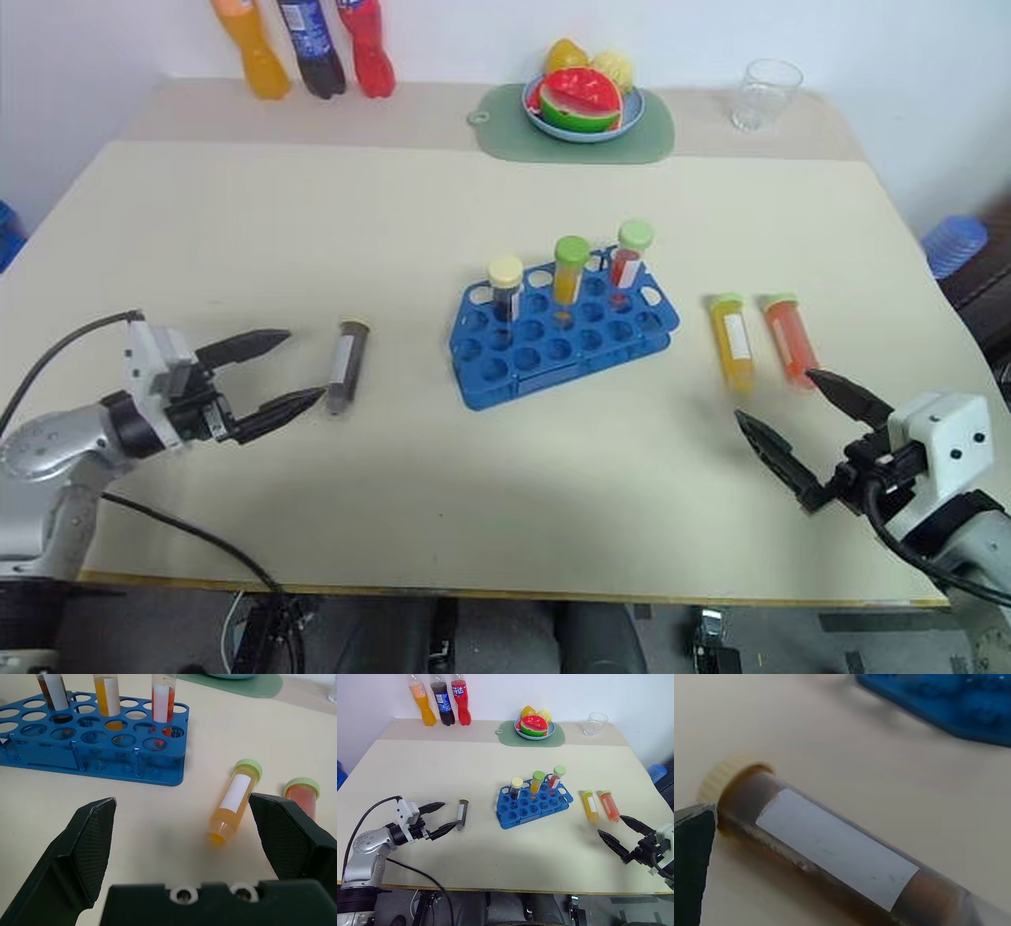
### Depth to the brown tube at column 850, row 870, please.
The distance from the camera to the brown tube at column 850, row 870 is 0.147 meters.

### How far away does the spot at column 816, row 706 sit from the point where this was shot?
The distance from the camera to the spot at column 816, row 706 is 0.269 meters.

### What's the additional depth of the spot at column 968, row 716 compared with the spot at column 799, row 830?
Along the optical axis, the spot at column 968, row 716 is offset behind the spot at column 799, row 830 by 0.085 meters.

### distance from camera to the spot at column 961, row 739?
From where the picture was taken, the spot at column 961, row 739 is about 0.241 meters away.

